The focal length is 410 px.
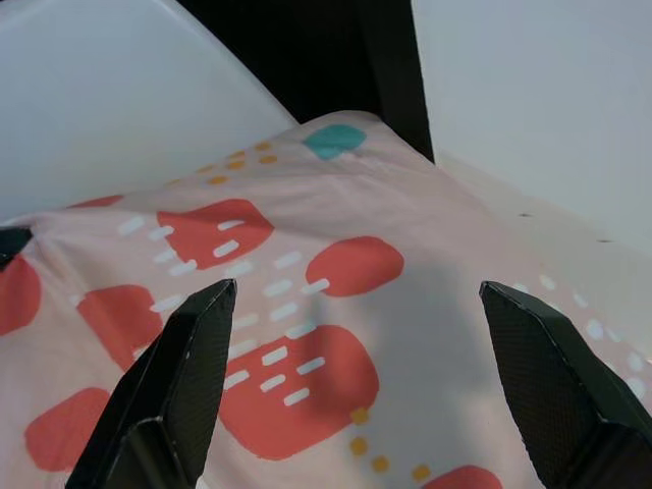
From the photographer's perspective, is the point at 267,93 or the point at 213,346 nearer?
the point at 213,346

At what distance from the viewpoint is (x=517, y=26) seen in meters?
0.28

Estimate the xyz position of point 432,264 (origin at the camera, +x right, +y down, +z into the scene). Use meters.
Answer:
(0.061, 0.014, 0.238)

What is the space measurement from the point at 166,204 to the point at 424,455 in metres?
0.20

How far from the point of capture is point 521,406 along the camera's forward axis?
0.301 ft

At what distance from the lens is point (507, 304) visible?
10.0 centimetres

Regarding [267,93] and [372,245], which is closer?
[372,245]

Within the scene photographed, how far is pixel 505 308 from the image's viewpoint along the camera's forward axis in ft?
0.33

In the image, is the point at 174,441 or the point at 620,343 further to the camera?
the point at 620,343

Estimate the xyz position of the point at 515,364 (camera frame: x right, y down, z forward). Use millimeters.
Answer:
(43, 28, 94)

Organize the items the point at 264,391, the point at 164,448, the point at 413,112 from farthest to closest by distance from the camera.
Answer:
1. the point at 413,112
2. the point at 264,391
3. the point at 164,448

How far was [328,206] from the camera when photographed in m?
0.27

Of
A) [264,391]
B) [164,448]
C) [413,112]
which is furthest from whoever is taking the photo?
[413,112]

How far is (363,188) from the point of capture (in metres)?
0.28

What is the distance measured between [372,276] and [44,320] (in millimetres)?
185

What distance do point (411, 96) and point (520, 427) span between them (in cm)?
28.1

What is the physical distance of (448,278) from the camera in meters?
0.23

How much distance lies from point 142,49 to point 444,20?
287 millimetres

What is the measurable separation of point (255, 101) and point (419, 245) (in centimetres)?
26.1

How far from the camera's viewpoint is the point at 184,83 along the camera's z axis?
410mm

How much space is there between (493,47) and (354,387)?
25.3 centimetres

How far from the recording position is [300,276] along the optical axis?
0.24 meters

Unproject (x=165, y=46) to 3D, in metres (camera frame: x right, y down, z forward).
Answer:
(-0.157, -0.189, 0.401)
